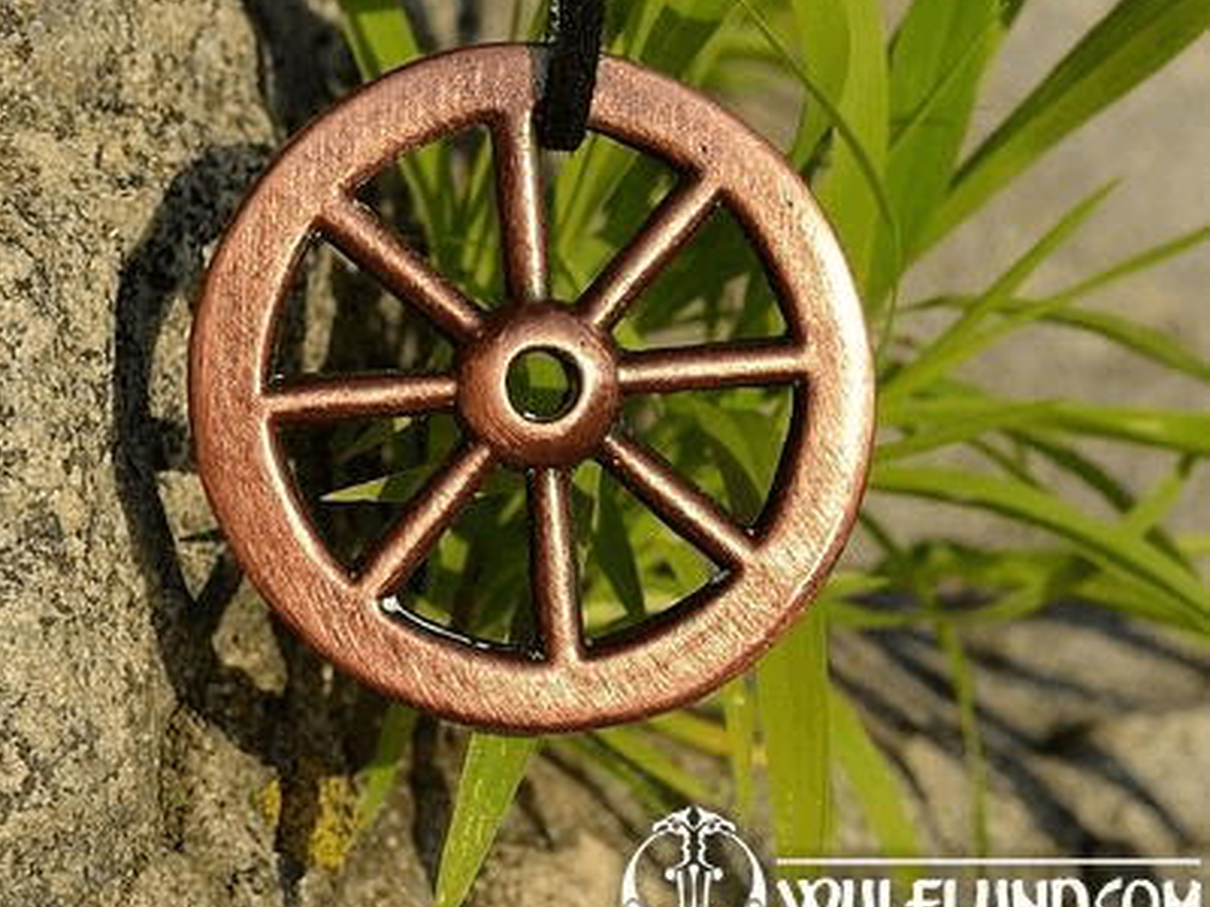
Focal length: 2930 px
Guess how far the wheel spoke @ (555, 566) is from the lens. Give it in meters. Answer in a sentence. It's roughly 0.171 m from the lens.
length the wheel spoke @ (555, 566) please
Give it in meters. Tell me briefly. around 0.011 m
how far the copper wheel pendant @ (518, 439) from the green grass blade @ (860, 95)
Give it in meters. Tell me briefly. roughly 0.039 m
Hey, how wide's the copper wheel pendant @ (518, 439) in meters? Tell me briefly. Something like 0.040 m.
